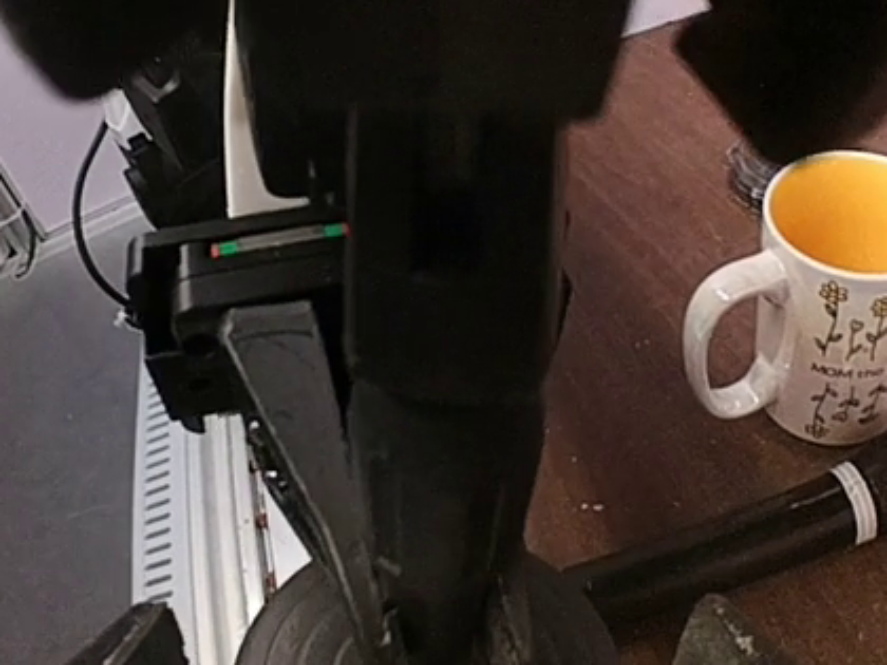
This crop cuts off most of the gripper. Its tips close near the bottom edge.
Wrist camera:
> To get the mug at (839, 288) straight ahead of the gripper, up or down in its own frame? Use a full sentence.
In the tool frame, pointing straight at the mug at (839, 288) requires the gripper to move down.
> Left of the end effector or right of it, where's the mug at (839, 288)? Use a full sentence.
Horizontally, the mug at (839, 288) is offset from the gripper to the right.
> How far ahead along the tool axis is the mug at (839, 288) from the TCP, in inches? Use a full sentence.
Along the gripper's pointing direction, the mug at (839, 288) lies ahead of the fingertips by 6.2 in.
